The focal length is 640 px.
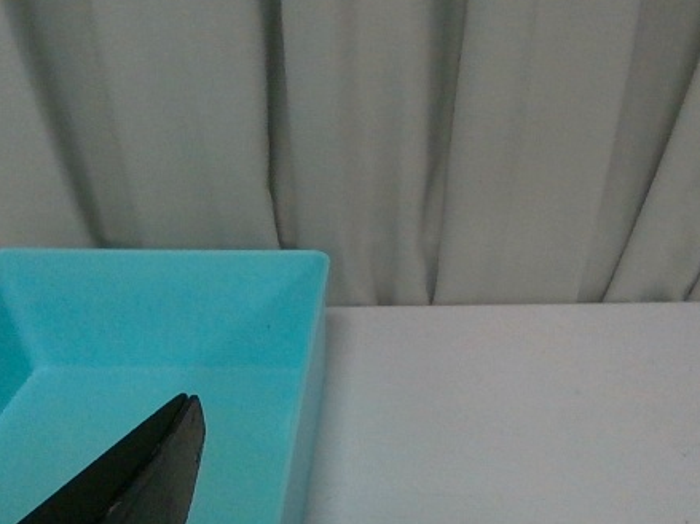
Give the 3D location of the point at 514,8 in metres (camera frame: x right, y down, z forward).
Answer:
(0.101, -0.156, 0.386)

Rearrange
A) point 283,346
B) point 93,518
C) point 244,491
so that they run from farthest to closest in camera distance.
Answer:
point 283,346
point 244,491
point 93,518

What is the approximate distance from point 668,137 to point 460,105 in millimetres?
155

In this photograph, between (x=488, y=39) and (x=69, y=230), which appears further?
(x=69, y=230)

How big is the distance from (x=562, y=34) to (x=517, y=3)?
0.036 meters

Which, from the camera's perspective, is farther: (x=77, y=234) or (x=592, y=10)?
(x=77, y=234)

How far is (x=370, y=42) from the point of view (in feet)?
1.338

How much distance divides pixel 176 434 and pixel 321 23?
1.156ft

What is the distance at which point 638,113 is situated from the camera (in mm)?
442

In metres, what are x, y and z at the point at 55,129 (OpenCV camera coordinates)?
(-0.203, -0.091, 0.451)

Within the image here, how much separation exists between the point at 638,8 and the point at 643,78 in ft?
0.179

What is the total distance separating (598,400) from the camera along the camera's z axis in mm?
443

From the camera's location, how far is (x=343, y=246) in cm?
49.8

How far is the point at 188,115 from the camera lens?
43.5 centimetres

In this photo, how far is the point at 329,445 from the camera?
41.7 cm

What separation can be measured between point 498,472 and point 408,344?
0.133 m

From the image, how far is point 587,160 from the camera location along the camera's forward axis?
0.451m

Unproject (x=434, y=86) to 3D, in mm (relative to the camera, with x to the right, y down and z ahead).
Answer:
(58, -120, 433)

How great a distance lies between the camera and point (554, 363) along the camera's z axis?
1.561ft

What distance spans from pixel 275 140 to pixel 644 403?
0.323 meters

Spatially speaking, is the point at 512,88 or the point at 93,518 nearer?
the point at 93,518

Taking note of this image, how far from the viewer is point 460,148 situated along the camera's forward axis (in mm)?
444

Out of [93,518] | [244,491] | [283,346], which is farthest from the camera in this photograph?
[283,346]
